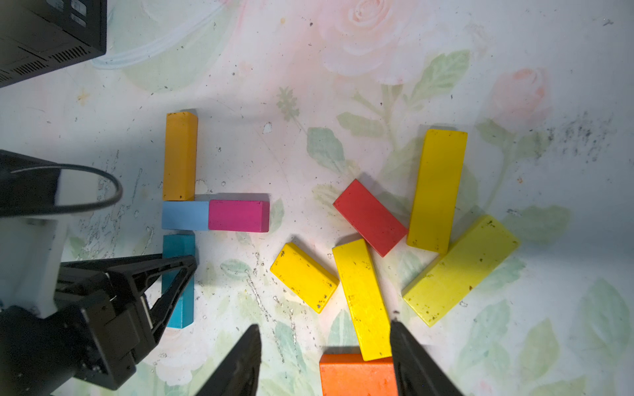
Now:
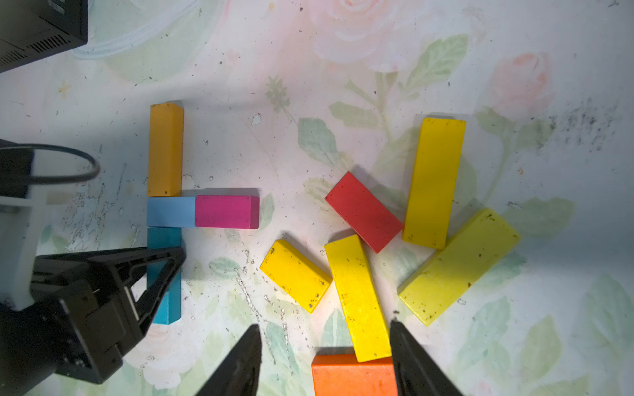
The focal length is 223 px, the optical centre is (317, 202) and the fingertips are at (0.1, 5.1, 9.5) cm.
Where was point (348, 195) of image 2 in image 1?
[355, 201]
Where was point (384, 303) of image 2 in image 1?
[389, 305]
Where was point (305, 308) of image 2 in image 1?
[313, 309]
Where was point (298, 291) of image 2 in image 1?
[306, 292]
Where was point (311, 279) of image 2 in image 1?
[319, 281]
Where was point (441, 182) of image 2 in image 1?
[444, 190]
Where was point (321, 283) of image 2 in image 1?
[328, 285]
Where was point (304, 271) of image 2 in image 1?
[312, 273]
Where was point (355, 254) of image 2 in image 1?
[361, 257]
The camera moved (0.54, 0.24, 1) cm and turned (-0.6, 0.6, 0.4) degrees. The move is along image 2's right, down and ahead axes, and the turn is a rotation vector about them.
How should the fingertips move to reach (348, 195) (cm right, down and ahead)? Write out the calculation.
In image 1: (355, 201)
Lens distortion: small
Without the rotation = (355, 201) rotated by (0.6, -0.6, -0.4) degrees = (353, 198)
Shift in x = 353 − 348 = 5 px, too small to triangulate
Estimated depth ≈ 18.1 cm
Right of the camera = (x − centre x) × depth / focal length = (348 − 317) × 18.1 / 223 = 2.5 cm
Down from the camera = (y − centre y) × depth / focal length = (195 − 202) × 18.1 / 223 = -0.6 cm
Offset = (right, down, depth) − fingertips = (2.5, -0.6, 18.1) − (0.1, 5.1, 9.5) = (2.4, -5.7, 8.6) cm
Between the fingers? no
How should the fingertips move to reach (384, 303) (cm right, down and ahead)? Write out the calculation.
In image 1: (389, 305)
Lens distortion: small
Without the rotation = (389, 305) rotated by (0.6, -0.6, -0.4) degrees = (387, 301)
Shift in x = 387 − 384 = 3 px, too small to triangulate
Estimated depth ≈ 18.5 cm
Right of the camera ≈ 5.6 cm
Down from the camera ≈ 7.8 cm
Offset = (right, down, depth) − fingertips = (5.6, 7.8, 18.5) − (0.1, 5.1, 9.5) = (5.5, 2.7, 9.0) cm
Between the fingers? no
